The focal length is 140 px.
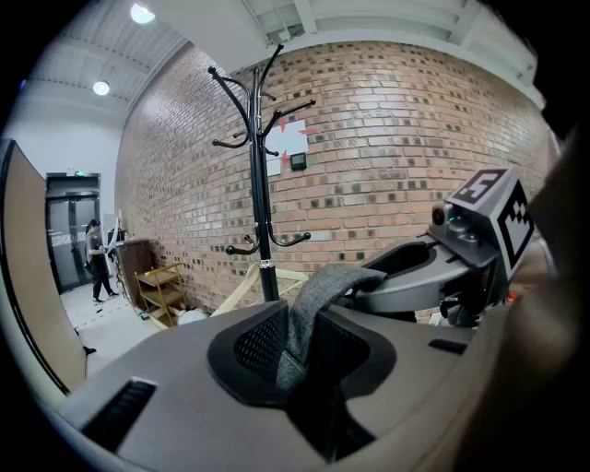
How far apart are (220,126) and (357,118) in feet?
3.144

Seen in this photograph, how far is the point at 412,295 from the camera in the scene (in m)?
0.080

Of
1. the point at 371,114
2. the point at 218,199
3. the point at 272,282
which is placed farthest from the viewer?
the point at 218,199

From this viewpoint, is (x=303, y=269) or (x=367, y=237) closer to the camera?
(x=367, y=237)

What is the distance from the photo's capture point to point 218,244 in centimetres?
96.5

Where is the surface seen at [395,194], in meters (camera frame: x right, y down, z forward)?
(0.501, -0.204, 0.603)

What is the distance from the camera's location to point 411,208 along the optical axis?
1.927ft

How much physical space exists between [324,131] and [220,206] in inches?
32.34

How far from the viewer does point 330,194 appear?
697 mm

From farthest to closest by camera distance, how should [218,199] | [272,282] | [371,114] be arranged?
[218,199] → [371,114] → [272,282]

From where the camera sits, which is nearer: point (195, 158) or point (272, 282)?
point (272, 282)

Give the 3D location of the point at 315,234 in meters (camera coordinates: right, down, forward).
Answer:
(0.107, -0.003, 0.750)

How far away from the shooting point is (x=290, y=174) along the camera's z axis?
29.07 inches

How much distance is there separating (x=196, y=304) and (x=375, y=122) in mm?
2085

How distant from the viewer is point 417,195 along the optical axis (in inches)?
22.36

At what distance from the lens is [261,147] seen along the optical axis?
36.6 centimetres

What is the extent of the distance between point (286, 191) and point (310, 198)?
14.4cm

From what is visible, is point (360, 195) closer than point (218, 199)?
Yes

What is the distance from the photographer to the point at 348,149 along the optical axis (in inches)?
24.92

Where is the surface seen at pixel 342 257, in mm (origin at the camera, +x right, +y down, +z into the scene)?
(252, 122, 728)

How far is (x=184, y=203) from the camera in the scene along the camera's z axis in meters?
1.029

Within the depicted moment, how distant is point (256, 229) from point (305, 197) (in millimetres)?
429

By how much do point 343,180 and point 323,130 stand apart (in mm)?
309
